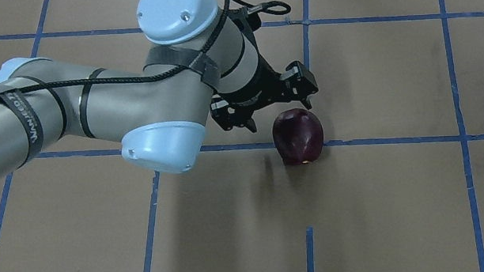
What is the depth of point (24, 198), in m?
0.871
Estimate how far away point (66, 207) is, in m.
0.863
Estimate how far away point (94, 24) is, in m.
1.004
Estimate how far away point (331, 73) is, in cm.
94.0
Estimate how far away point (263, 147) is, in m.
0.885
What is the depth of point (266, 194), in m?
0.855
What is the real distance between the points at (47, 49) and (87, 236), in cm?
37.1
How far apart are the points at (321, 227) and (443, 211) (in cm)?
18.4
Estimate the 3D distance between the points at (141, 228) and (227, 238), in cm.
13.2
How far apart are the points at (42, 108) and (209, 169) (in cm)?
37.9
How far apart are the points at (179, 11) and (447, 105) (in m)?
0.513
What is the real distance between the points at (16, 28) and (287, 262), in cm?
66.8
